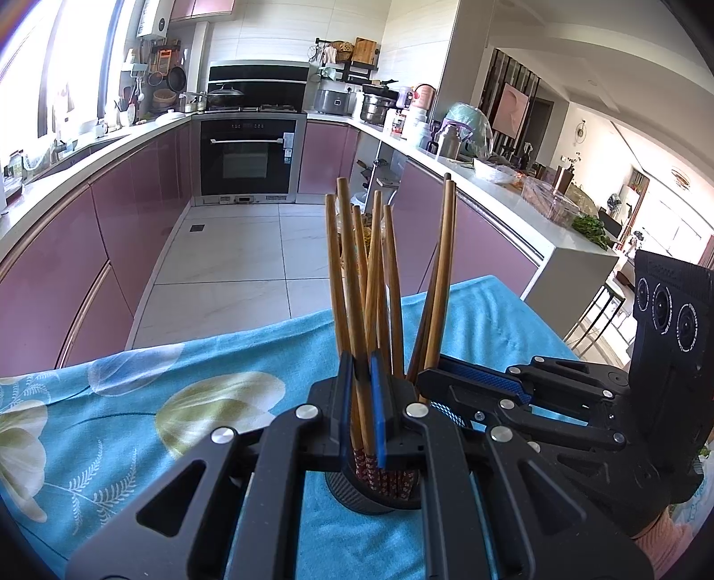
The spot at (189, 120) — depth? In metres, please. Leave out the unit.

1.494

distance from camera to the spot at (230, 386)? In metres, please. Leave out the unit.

0.237

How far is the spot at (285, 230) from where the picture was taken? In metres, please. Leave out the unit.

1.940

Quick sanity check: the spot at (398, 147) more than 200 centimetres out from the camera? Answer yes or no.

no

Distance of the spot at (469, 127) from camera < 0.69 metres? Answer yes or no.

no

